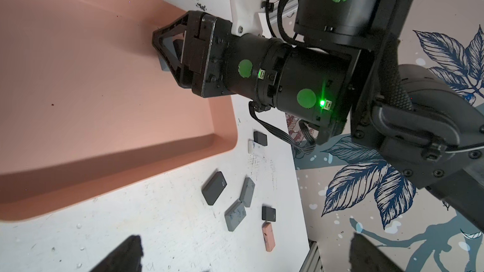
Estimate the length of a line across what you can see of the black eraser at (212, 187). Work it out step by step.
Actual size ≈ 4.4 cm
Edge pixels: (205, 199), (222, 174)
Size in the image = √((222 - 205)² + (199 - 174)²) = 30 px
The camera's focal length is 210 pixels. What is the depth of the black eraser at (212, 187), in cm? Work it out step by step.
Depth = focal length · actual size / size in the image = 210 · 4.4 / 30 = 30.8 cm
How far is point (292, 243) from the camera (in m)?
0.53
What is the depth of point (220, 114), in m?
0.35
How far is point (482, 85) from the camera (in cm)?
45.8
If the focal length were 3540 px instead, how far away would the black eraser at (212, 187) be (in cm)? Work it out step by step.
Depth = focal length · actual size / size in the image = 3540 · 4.4 / 30 = 519.2 cm
